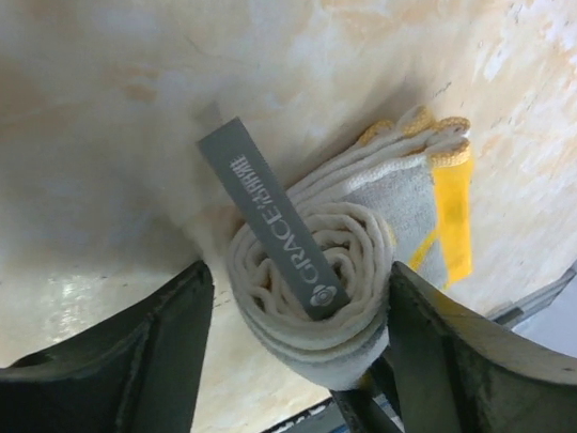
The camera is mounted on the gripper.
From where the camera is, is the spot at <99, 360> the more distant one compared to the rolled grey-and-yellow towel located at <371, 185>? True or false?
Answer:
false
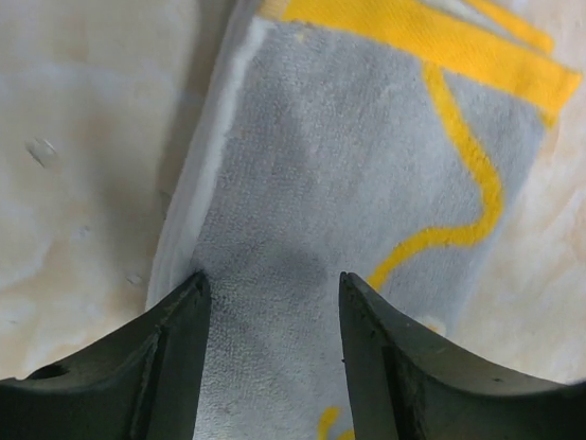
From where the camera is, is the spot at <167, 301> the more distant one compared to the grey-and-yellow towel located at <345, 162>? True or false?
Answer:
false
